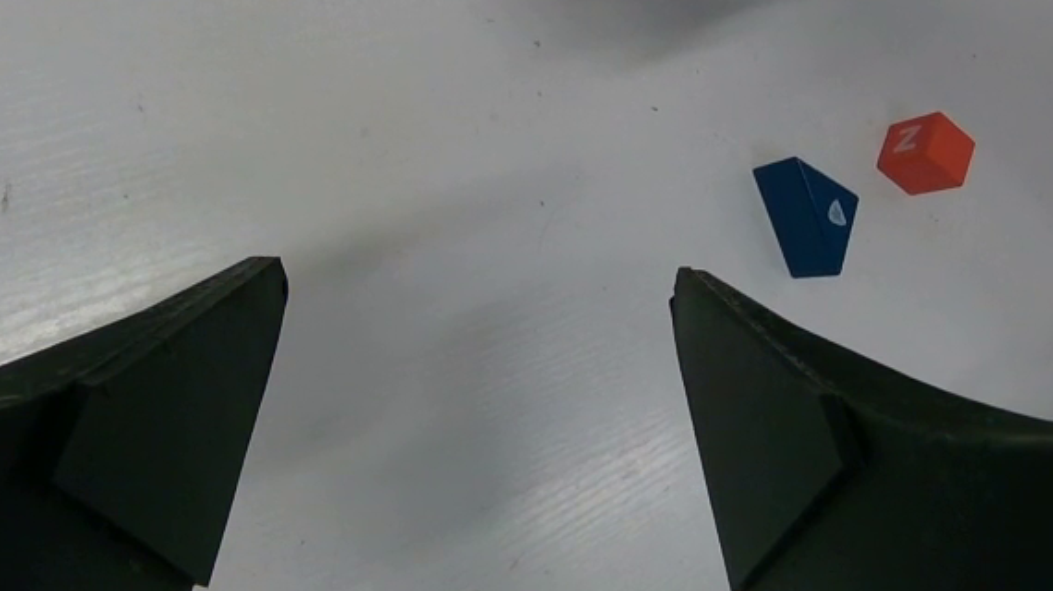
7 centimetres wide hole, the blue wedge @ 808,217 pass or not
yep
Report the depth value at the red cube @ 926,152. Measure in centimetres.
approximately 36.0 centimetres
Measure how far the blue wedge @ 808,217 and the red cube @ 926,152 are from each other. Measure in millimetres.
approximately 84 millimetres
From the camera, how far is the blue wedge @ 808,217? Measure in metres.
approximately 0.331 metres
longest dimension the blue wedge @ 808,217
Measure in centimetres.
approximately 5.6 centimetres
